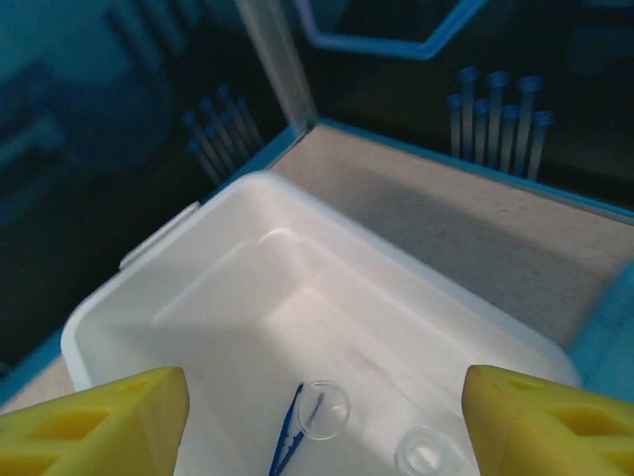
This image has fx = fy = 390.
Prompt: depth from camera for the spot at pixel (89, 212)
Response: Roughly 56.6 centimetres.

Prompt: Tell me which of the spot at pixel (198, 382) and the spot at pixel (438, 415) sits nearer to the lens.
Response: The spot at pixel (438, 415).

Prompt: The spot at pixel (438, 415) to the spot at pixel (394, 453), how far?
Response: Roughly 5.3 centimetres.

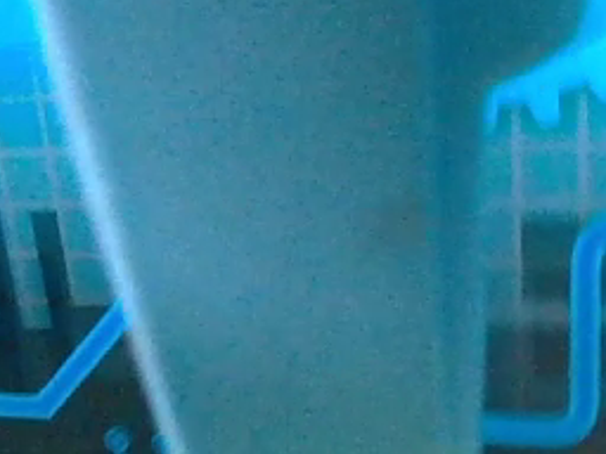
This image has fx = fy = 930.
Prompt: depth from camera for the spot at pixel (221, 161)
Response: Roughly 3.9 centimetres.

Prompt: Tell me which of the spot at pixel (13, 176) and the spot at pixel (566, 105) sits nearer to the lens.
Response: The spot at pixel (566, 105).

Prompt: The spot at pixel (566, 105) to the spot at pixel (13, 102), how far?
Response: Roughly 34.7 centimetres.

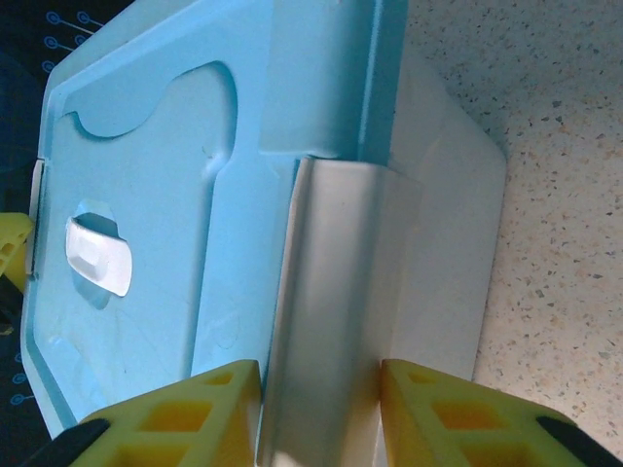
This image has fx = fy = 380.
Prompt: depth from camera for the spot at pixel (265, 200)
Response: Roughly 9.9 centimetres.

Prompt: Tell me which of the spot at pixel (550, 296) and the spot at pixel (264, 220) sits nearer to the lens.
Response: The spot at pixel (264, 220).

Prompt: The spot at pixel (264, 220) to the spot at pixel (541, 413), how far?
Response: Roughly 7.1 centimetres.

